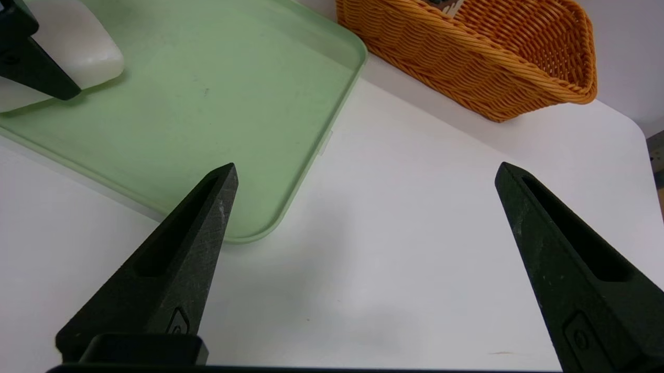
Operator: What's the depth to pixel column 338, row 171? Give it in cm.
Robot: 29.2 cm
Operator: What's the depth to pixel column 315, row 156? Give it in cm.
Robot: 28.7 cm
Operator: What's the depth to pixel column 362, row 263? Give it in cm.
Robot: 25.8 cm
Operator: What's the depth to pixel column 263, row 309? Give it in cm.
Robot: 22.3 cm
